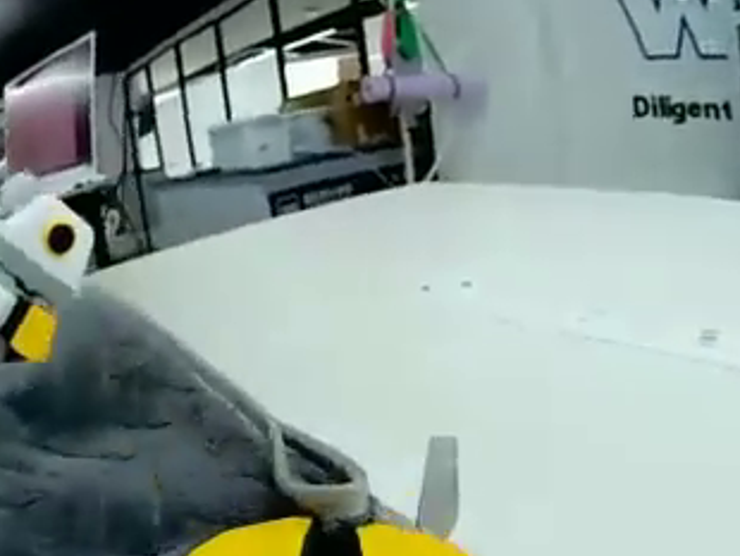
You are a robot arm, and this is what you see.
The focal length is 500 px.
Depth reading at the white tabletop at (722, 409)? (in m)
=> Approx. 0.20 meters.
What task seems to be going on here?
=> Possibly handling dark grey fabric
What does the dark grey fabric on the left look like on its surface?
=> Wrinkled and creased
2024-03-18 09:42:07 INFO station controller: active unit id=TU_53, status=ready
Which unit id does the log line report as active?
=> The active unit id is TU_53.
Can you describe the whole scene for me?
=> A wide white surface fills much of the view, with dark grey cloth and a light cord-like loop at its left edge. Yellow and black parts show at the bottom, and a white piece with a dark round spot ringed in yellow is at the left. Behind are dark-framed window panes, a pinkish panel, a purple roll-shaped object and a pale wall or panel with dark lettering.
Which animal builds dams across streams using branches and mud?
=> The beaver
